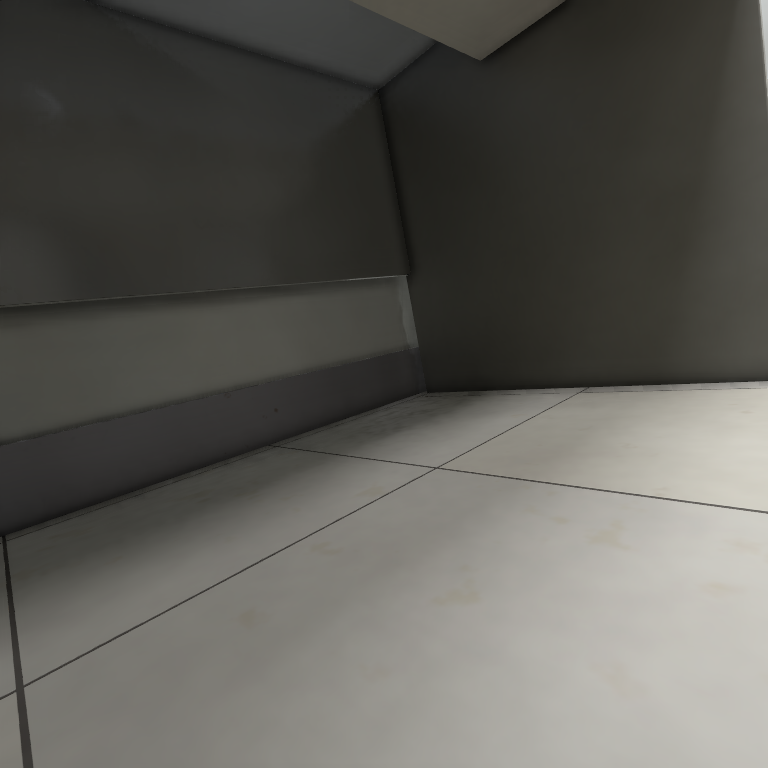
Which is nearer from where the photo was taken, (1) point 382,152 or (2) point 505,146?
(2) point 505,146

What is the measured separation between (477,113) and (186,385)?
760 mm

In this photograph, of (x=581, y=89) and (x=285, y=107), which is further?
(x=285, y=107)

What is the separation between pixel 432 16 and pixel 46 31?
0.56 meters

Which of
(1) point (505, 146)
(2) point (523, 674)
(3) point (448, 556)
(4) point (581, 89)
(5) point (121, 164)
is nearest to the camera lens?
(2) point (523, 674)

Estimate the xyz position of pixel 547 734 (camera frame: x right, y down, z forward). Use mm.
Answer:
(67, 143, 180)

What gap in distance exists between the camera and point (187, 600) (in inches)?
13.37

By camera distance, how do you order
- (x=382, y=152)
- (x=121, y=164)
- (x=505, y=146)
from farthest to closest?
(x=382, y=152) > (x=505, y=146) > (x=121, y=164)

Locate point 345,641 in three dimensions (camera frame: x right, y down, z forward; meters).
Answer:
(-0.023, 0.151, 0.258)

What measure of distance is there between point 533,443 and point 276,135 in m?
0.74

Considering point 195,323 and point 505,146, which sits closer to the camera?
point 195,323

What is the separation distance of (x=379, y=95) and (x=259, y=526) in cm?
101.6

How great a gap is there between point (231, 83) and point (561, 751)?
987 mm

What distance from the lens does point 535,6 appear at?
2.317ft

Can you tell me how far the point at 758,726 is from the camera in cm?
16.7

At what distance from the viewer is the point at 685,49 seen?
62.3 cm

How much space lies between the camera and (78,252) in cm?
63.0

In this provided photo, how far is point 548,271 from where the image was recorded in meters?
0.83

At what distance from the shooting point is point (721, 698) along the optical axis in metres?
0.18

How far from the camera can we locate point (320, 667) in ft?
0.79

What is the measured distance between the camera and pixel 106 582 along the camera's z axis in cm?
39.6

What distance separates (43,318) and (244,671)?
62.6 centimetres

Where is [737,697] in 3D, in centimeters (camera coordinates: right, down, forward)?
(14.4, 12.8, 18.0)
